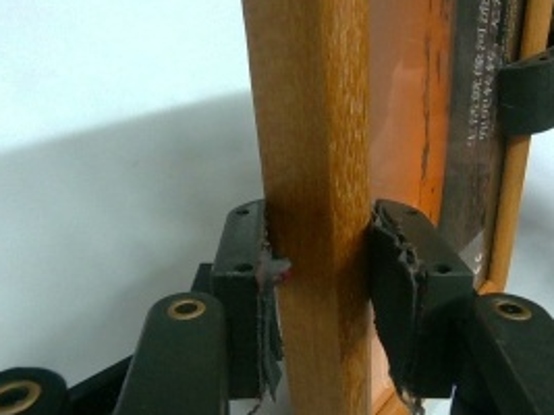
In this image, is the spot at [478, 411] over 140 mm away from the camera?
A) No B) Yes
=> A
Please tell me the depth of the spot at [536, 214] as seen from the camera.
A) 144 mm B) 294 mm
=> B
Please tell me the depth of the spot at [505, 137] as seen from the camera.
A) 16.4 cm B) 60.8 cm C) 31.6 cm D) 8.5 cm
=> A
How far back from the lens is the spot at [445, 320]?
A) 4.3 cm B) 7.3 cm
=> B
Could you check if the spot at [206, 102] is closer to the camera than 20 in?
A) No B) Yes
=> B
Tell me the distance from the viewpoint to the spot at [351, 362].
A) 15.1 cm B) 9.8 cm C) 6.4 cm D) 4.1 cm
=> B
